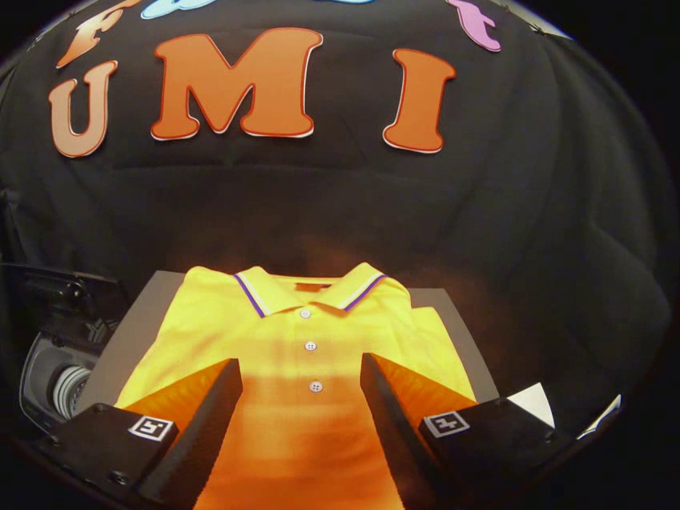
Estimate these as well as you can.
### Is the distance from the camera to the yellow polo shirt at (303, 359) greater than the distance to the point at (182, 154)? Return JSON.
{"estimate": false}

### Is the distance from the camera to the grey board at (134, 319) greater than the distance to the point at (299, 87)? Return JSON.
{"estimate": false}

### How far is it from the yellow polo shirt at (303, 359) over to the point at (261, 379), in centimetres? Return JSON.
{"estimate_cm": 4.0}

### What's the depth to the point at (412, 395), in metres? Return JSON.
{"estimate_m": 0.106}

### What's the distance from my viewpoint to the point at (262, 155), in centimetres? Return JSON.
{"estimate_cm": 50.0}

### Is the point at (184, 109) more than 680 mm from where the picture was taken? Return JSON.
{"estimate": false}

